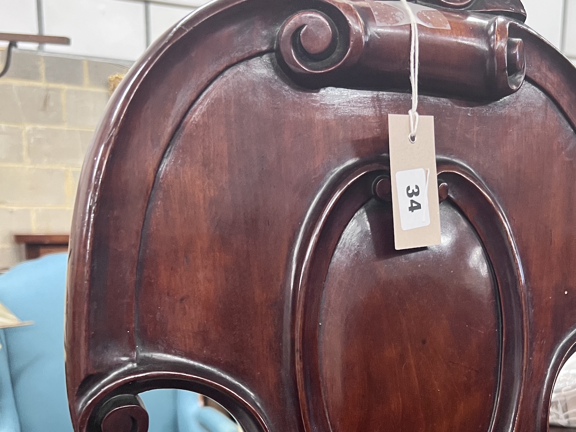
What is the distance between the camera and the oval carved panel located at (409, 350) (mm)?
741
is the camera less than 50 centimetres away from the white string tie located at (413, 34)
No.
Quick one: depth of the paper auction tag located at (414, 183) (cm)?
70
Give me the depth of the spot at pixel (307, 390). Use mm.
694
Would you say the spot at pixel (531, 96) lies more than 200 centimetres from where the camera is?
No.
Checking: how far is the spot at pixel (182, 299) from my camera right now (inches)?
25
